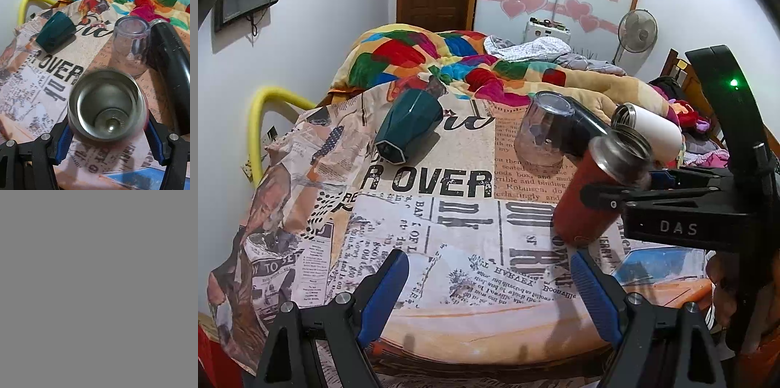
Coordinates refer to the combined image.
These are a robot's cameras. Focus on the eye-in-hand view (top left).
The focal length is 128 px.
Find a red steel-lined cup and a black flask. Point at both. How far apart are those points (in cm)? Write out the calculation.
Red steel-lined cup: at (106, 106), depth ≈ 9.2 cm
Black flask: at (177, 84), depth ≈ 15.2 cm
Difference across the image ≈ 9.5 cm
Depth difference = 15.2 - 9.2 = 6.0 cm
Distance = √(difference across the image² + depth difference²) = √(9.5² + 6.0²) = 11.2 cm
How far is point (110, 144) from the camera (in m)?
0.081
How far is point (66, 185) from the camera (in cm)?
14.0
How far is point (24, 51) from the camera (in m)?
0.413
